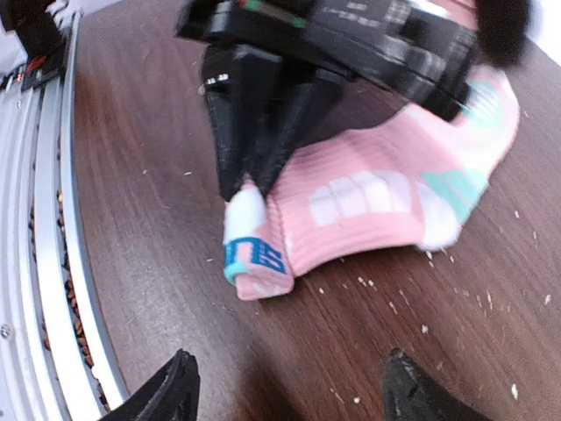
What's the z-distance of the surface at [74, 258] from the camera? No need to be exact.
~0.16 m.

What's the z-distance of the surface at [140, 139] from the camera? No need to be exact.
~0.21 m.

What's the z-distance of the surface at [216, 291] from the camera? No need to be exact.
~0.15 m.

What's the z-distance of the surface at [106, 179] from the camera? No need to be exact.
~0.19 m.

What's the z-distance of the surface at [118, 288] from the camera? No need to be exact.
~0.15 m.

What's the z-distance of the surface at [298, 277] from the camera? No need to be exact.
~0.16 m.

